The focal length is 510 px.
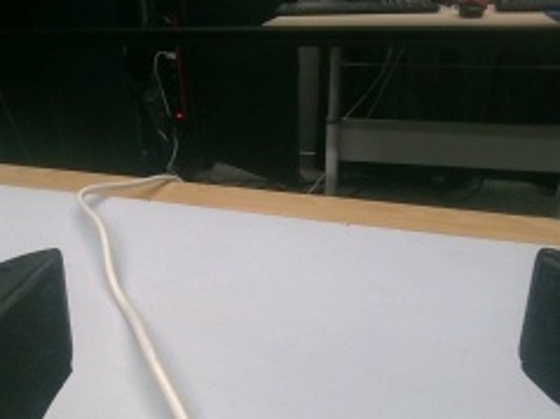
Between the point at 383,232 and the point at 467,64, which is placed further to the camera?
the point at 467,64

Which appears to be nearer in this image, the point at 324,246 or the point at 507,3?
the point at 324,246

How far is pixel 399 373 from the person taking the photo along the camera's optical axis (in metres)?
0.299

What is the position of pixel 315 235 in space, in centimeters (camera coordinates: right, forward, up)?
(3.1, 45.7, -2.3)

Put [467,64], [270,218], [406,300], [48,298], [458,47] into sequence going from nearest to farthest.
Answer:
[48,298] < [406,300] < [270,218] < [458,47] < [467,64]

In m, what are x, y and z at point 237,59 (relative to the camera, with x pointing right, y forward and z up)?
(-0.183, 2.201, 0.638)

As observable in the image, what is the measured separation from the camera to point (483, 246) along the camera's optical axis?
0.437 m

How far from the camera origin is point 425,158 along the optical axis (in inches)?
74.04

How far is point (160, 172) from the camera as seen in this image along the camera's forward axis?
7.010 feet

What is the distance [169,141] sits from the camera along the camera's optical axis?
2.233 m

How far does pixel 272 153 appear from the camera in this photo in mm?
2276

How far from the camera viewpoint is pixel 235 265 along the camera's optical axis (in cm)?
40.8

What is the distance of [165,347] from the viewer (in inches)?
12.45

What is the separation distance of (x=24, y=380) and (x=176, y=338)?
10.22 inches

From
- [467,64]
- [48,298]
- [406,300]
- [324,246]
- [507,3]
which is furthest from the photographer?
[467,64]

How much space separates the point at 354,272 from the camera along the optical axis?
0.400m

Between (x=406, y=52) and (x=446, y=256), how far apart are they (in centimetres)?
188.2

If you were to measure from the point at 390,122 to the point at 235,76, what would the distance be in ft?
2.421

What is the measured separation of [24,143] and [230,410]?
1591mm

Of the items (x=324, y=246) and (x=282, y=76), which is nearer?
(x=324, y=246)

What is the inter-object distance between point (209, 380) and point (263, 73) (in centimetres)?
198.4

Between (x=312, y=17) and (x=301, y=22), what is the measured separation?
0.197 feet

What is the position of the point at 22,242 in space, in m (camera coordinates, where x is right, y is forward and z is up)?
(-0.230, 0.436, -0.029)
